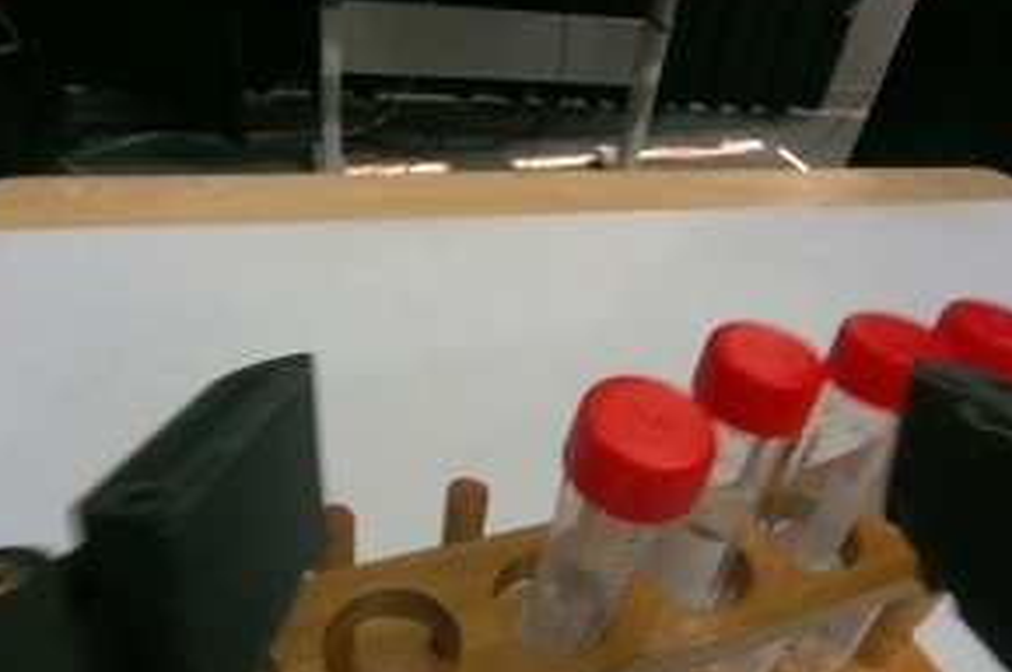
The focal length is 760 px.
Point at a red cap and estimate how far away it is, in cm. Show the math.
Position in the image: (642, 439)
Edge pixels: (576, 424), (706, 476)
Size in the image = sqrt((706 - 576)^2 + (476 - 424)^2) = 140 px
Physical size ≈ 1.7 cm
Distance = focal length * physical size / size in the image = 760 * 1.7 / 140 = 9.2 cm
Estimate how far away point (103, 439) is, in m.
0.262
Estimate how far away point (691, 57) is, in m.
2.341
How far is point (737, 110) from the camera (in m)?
2.529
